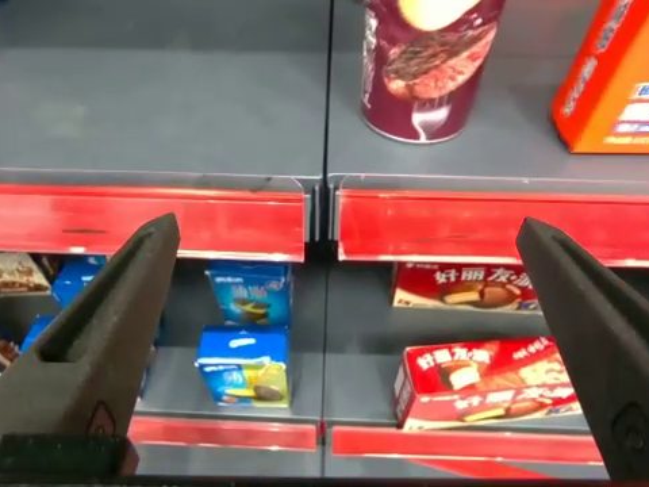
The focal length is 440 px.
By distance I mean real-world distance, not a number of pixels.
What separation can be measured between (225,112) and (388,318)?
1.445 ft

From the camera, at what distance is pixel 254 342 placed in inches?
19.13

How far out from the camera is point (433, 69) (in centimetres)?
22.6

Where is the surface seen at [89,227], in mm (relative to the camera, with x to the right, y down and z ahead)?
(-136, -9, 254)

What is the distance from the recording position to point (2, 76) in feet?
1.02

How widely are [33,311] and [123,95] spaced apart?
0.49 m

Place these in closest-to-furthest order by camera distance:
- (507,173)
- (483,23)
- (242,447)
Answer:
(483,23), (507,173), (242,447)

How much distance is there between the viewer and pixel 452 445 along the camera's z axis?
1.812 ft

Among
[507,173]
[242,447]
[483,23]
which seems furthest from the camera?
[242,447]

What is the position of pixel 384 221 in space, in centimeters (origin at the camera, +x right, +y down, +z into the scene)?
(3.3, -1.2, 24.3)

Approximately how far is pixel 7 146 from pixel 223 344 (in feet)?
0.96

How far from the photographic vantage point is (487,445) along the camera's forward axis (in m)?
0.55

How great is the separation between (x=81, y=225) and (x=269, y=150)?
0.384ft

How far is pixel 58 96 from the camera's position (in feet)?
0.97

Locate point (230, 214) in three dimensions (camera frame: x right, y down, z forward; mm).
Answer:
(-53, -16, 247)

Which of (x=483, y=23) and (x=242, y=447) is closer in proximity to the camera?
(x=483, y=23)

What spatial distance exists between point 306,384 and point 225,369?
0.14 m

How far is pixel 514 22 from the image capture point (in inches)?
13.89

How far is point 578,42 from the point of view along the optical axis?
333 millimetres

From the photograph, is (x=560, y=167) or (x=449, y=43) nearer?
(x=449, y=43)

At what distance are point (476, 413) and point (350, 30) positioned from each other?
431mm

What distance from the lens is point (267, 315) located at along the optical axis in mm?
606

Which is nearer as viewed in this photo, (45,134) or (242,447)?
(45,134)
